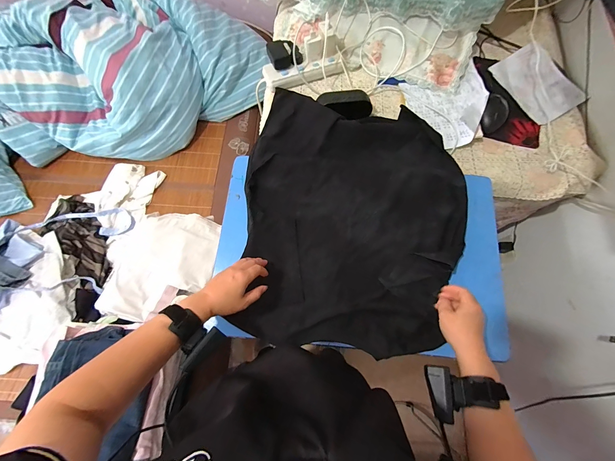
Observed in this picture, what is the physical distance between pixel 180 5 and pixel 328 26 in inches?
26.22

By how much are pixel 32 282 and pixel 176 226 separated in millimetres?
510

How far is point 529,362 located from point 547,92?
2.578 ft

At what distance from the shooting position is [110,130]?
36.98 inches

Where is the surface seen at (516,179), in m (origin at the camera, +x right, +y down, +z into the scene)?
(0.506, -0.125, 0.660)

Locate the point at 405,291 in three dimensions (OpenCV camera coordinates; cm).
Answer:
(20.0, 12.4, 55.2)

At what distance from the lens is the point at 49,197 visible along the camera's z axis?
1.026 meters

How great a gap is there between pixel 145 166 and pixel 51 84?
351mm

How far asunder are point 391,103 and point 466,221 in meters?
0.360

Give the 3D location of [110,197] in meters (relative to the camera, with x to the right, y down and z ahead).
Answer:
(-0.714, -0.119, 0.987)

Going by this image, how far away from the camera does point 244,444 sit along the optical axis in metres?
0.184

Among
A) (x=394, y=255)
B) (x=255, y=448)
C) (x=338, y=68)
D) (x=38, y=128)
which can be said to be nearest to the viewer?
(x=255, y=448)

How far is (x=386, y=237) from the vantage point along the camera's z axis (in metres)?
0.585

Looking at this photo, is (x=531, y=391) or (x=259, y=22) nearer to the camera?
(x=531, y=391)

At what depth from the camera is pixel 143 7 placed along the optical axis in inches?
39.43

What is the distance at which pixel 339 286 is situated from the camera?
556 millimetres

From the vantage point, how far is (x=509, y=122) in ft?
2.298

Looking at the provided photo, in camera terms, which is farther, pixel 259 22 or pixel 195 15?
pixel 259 22

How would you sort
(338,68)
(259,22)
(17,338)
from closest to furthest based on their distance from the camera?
(338,68), (17,338), (259,22)

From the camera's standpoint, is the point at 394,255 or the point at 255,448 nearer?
the point at 255,448

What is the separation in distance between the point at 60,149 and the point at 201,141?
0.519 m

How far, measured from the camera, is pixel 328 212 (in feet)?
1.983

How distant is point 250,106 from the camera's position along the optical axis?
1.081 m
